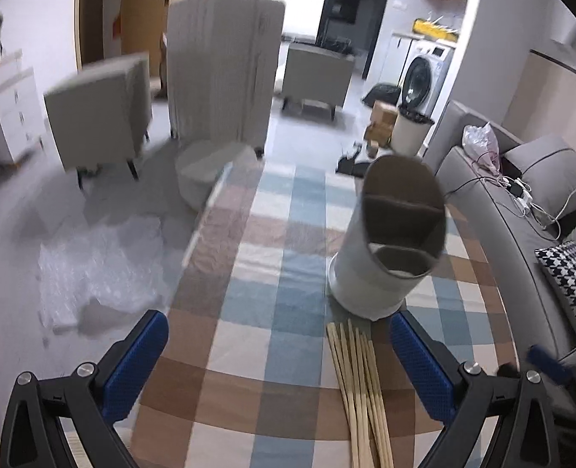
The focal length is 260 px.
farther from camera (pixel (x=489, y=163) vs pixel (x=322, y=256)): pixel (x=489, y=163)
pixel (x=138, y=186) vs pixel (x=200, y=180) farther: pixel (x=138, y=186)
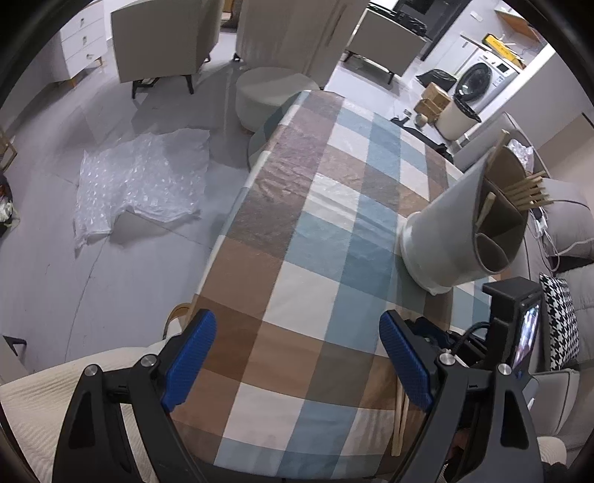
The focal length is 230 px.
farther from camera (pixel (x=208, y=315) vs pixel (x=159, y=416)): pixel (x=208, y=315)
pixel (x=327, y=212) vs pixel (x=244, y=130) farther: pixel (x=244, y=130)
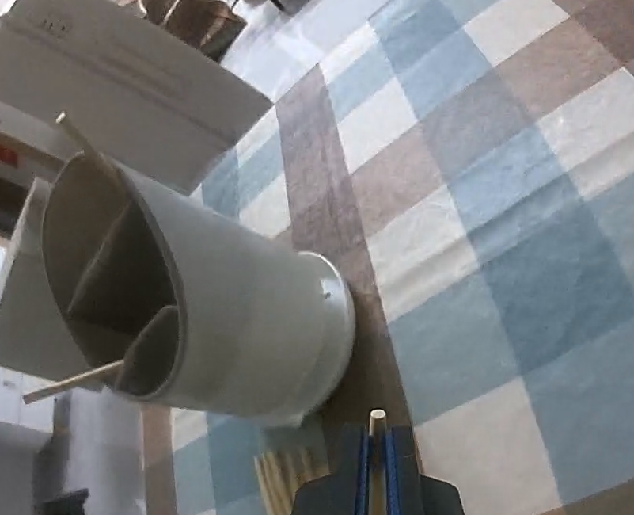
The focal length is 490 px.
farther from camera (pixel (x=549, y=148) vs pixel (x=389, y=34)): pixel (x=389, y=34)
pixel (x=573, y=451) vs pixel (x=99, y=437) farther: pixel (x=99, y=437)
